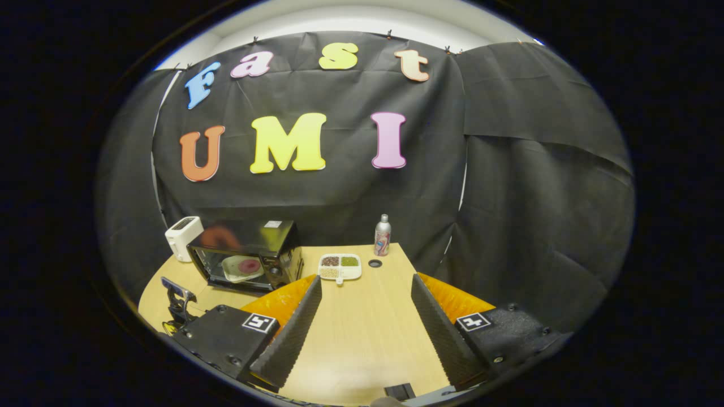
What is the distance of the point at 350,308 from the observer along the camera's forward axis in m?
0.446

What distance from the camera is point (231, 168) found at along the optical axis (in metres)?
0.635

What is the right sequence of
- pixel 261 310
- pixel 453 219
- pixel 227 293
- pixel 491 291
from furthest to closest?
pixel 453 219 > pixel 491 291 > pixel 227 293 > pixel 261 310

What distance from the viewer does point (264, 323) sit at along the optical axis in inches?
2.46

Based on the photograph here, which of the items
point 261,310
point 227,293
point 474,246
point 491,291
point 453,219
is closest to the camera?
point 261,310

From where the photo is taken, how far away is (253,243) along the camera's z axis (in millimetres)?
439

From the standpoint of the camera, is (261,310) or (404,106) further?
(404,106)

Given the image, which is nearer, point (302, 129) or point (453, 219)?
point (302, 129)

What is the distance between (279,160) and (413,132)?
0.625 m

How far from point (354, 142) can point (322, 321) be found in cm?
76.7

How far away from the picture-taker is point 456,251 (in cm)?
88.6

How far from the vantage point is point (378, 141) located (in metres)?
0.744

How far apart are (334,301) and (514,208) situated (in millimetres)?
755

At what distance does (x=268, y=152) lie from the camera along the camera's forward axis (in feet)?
2.280

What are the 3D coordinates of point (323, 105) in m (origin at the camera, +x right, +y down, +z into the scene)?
(-0.176, -0.518, 0.666)

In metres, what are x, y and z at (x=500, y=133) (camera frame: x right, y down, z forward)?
(0.577, -0.355, 0.528)

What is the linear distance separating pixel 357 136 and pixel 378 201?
0.352m

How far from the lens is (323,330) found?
14.15 inches

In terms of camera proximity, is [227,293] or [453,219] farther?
[453,219]

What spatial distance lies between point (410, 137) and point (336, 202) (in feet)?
1.593

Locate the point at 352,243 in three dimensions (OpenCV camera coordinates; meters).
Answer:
(-0.055, 0.208, 0.902)

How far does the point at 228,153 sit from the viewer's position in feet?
1.988

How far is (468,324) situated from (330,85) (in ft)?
3.046
